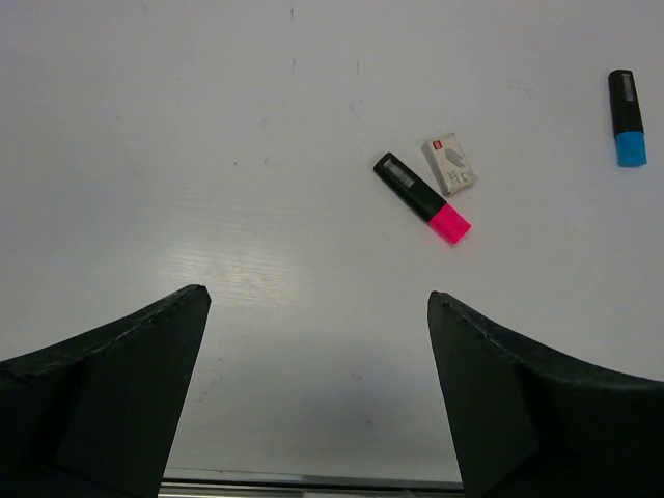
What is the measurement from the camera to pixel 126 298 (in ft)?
1.130

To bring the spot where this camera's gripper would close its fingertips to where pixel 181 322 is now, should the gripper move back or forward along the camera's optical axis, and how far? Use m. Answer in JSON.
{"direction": "back", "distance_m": 0.023}

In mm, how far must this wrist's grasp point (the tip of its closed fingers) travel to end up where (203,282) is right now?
230

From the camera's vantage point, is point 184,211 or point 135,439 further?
point 184,211

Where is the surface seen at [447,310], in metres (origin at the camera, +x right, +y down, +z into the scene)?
(0.036, 0.018, 0.126)

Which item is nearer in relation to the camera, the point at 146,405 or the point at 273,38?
the point at 146,405

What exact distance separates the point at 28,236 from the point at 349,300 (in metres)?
0.281

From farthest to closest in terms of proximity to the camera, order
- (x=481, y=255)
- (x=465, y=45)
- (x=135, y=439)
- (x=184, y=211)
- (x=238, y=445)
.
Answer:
(x=465, y=45), (x=481, y=255), (x=184, y=211), (x=238, y=445), (x=135, y=439)

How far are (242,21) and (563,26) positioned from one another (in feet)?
1.129

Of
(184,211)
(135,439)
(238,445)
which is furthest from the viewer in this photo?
(184,211)

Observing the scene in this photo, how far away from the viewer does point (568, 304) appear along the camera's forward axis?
1.273 feet

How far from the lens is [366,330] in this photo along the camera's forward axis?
36.3cm

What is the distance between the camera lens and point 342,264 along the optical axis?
370 mm

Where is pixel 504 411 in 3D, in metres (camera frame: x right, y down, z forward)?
(0.036, 0.033, 0.084)

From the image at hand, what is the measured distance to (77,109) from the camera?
14.39 inches

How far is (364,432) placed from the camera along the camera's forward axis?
1.146 feet

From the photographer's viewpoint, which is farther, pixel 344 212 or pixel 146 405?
pixel 344 212

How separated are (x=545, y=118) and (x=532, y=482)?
0.428 metres

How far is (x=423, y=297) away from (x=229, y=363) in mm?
181

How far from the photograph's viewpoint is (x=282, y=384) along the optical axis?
1.141 feet

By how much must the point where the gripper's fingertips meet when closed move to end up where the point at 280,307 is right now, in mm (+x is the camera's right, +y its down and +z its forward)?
(-39, 31, 208)

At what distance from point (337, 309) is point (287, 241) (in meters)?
0.076

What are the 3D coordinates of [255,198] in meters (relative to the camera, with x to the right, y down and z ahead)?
(-0.069, -0.049, 0.370)

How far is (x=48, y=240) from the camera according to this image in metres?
0.345

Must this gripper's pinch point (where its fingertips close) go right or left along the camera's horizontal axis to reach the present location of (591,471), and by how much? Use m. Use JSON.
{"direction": "right", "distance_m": 0.045}

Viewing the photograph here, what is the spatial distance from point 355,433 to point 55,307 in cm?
27.4

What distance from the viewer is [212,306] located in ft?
1.152
